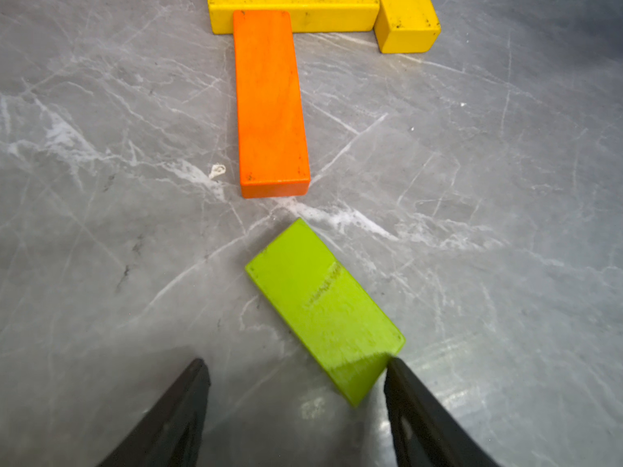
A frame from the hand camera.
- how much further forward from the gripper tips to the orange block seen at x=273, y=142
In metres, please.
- 0.053 metres
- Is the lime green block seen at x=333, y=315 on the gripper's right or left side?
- right
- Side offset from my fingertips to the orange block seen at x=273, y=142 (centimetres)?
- left by 1.1 centimetres
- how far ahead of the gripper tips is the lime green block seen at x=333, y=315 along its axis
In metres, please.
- 0.010 metres
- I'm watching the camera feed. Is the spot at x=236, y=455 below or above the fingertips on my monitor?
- below
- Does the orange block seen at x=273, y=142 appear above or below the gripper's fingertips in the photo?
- above
